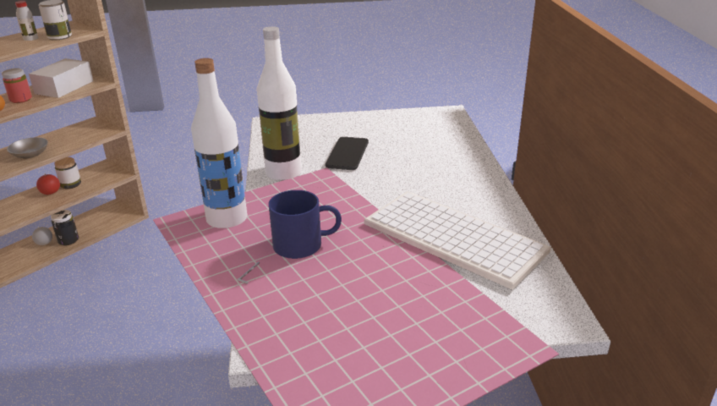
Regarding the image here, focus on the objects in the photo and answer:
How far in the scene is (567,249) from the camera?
1454mm

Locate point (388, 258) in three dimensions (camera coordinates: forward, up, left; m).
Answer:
(1.088, -0.093, -0.051)

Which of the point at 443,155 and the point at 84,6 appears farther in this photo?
the point at 84,6

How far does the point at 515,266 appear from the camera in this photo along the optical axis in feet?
3.389

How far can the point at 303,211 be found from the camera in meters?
1.137

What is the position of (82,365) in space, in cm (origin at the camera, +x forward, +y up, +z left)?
(184.7, -46.5, 78.9)

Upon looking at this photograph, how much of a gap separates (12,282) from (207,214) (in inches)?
54.02

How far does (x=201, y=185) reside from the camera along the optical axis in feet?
3.770

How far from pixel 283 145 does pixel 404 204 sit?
10.86 inches

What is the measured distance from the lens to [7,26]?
16.086 feet

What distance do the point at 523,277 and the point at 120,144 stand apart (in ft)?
5.940

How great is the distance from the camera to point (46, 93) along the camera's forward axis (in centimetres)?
212.7

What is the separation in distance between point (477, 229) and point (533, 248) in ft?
0.341

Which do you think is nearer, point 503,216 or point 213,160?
point 213,160

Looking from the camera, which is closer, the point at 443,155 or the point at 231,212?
the point at 231,212

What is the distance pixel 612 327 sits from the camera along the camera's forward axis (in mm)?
1261

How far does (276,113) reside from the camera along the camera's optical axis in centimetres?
125.2
